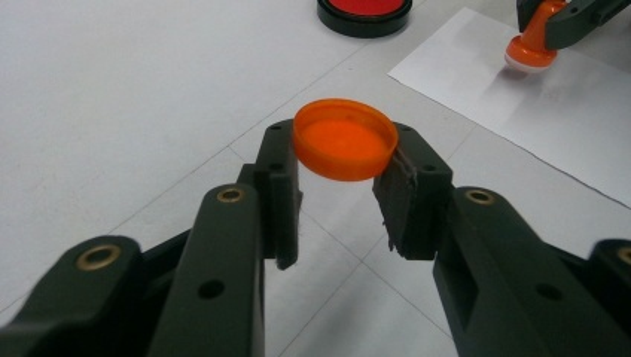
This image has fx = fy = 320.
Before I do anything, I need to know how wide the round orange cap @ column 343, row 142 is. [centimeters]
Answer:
Close to 3.1cm.
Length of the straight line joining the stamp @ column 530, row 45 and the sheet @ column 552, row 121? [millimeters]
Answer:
I get 45mm.
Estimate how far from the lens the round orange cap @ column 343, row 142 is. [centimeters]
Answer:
Close to 9.7cm.
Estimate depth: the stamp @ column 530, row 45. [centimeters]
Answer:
18.0cm or so.
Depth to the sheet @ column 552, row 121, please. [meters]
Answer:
About 0.184m.
